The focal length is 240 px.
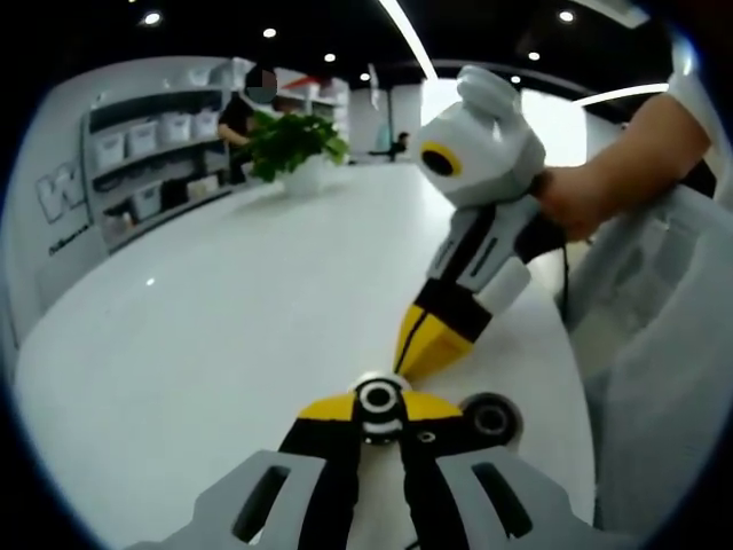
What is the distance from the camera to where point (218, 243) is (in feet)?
1.336

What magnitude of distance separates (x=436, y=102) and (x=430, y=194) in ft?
15.508

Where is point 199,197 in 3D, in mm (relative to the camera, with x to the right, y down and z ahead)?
(-1578, -764, 1707)

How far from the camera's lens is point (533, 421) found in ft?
0.362

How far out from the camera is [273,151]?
1.943 ft

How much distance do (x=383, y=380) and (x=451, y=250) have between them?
0.093 meters

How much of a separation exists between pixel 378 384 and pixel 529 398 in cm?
10.4

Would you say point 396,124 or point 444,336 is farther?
point 396,124

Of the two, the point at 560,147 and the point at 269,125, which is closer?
the point at 269,125

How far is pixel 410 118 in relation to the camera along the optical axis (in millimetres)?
4112

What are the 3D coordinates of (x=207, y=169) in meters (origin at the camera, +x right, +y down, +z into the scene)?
(-1.830, -1.245, 2.022)

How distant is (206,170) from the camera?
2.013 meters

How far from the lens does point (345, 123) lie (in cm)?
379.5

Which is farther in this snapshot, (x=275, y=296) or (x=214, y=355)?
(x=275, y=296)

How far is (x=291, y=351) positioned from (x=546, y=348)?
0.684 ft

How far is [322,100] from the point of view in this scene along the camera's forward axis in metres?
2.865

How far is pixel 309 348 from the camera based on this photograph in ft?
0.590

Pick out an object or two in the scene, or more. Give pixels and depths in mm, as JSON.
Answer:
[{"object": "wheel", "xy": [378, 399], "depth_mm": 121}]
